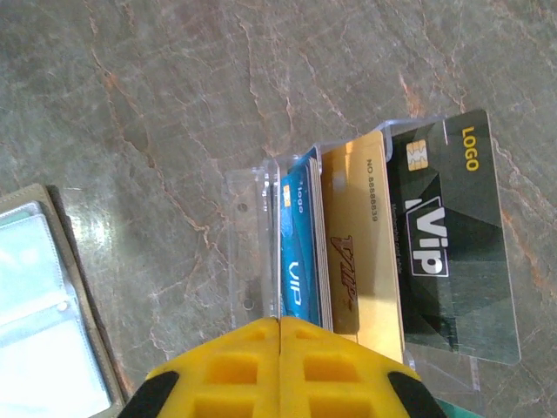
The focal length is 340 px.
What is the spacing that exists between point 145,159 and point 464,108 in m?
0.217

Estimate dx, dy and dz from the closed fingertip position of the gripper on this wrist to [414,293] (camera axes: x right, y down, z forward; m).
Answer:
(0.052, -0.001, 0.041)

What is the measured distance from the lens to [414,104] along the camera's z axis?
0.228m

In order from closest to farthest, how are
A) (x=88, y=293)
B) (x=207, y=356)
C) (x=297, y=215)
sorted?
(x=207, y=356), (x=297, y=215), (x=88, y=293)

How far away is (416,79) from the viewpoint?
0.230 m

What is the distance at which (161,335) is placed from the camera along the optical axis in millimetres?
217

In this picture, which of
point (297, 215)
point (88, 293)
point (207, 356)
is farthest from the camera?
point (88, 293)

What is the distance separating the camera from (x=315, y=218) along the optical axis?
14.4 centimetres

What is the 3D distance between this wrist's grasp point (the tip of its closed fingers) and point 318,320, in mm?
53

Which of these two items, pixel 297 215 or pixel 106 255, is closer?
pixel 297 215

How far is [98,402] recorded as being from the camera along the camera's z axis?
210mm

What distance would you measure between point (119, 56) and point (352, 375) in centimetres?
25.2

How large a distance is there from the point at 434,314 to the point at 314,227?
57mm

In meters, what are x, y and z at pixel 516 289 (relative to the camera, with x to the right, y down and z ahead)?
(0.151, 0.054, 0.217)

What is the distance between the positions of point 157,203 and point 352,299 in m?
0.144

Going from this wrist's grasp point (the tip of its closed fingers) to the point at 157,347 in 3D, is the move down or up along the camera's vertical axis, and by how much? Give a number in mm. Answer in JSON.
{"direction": "down", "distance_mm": 55}

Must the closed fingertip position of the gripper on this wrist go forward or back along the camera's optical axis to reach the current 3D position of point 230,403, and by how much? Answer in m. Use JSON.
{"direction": "back", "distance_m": 0.035}

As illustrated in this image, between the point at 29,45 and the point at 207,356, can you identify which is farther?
the point at 29,45

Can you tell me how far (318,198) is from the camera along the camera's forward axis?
146 mm

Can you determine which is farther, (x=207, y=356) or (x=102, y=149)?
(x=102, y=149)

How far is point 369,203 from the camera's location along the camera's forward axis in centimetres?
13.6

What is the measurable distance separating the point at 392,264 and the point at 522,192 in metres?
0.154

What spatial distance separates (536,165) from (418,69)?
10.1 cm

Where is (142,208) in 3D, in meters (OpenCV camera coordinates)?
(-0.093, 0.002, 0.225)

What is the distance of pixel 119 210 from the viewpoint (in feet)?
0.738

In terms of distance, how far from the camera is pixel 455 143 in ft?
0.400

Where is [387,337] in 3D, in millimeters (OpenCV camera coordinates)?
(40, 50, 129)
